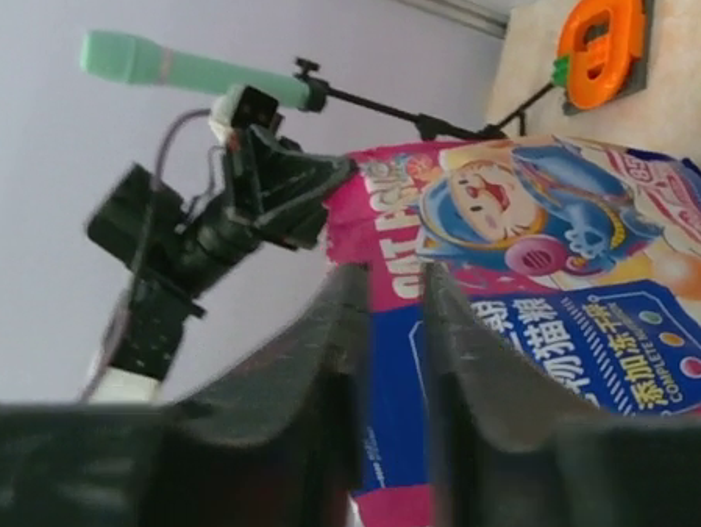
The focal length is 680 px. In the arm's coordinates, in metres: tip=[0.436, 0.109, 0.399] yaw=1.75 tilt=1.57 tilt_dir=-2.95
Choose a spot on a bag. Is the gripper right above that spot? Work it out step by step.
Bag: pixel (619, 269)
Spot straight below the gripper: right of the picture
Error right in the picture ≈ -0.125 m
Error up in the picture ≈ 0.122 m
Picture right, in the arm's axes = (cos(yaw), sin(yaw)) = (cos(1.75), sin(1.75)) = (-0.178, 0.984)
Picture up, in the arm's axes = (-sin(yaw), cos(yaw)) = (-0.984, -0.178)
Move = error right × picture right + error up × picture up = -0.125 × (-0.178, 0.984) + 0.122 × (-0.984, -0.178) = (-0.098, -0.145) m
New position = tip + move = (0.436, 0.109) + (-0.098, -0.145) = (0.338, -0.036) m
Length of the move = √((-0.098)² + (-0.145)²) = 0.175 m
Lined up (within 0.02 m)? 0.175 ≥ 0.02, so no
